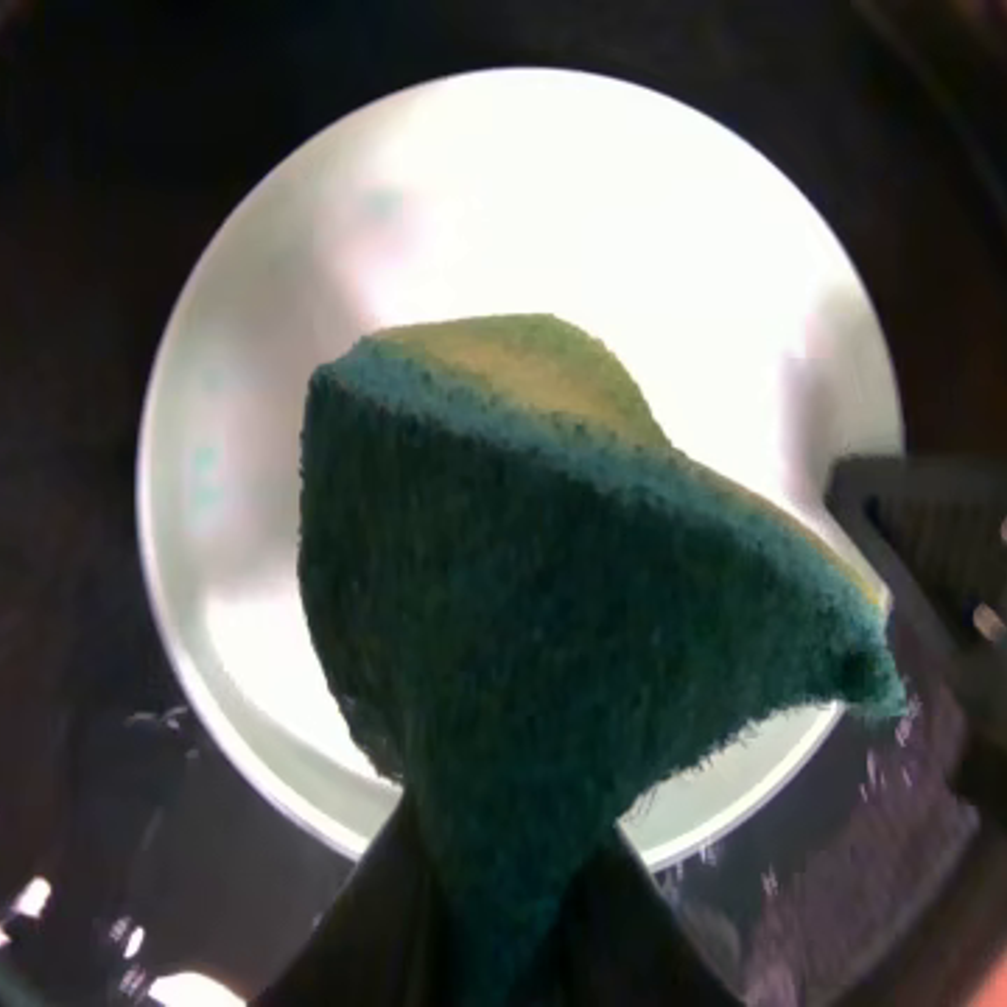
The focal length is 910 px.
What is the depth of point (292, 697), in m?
0.20
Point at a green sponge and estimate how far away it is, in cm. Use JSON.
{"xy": [577, 605], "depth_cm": 7.1}
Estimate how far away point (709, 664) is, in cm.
7.3
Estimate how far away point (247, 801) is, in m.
0.21
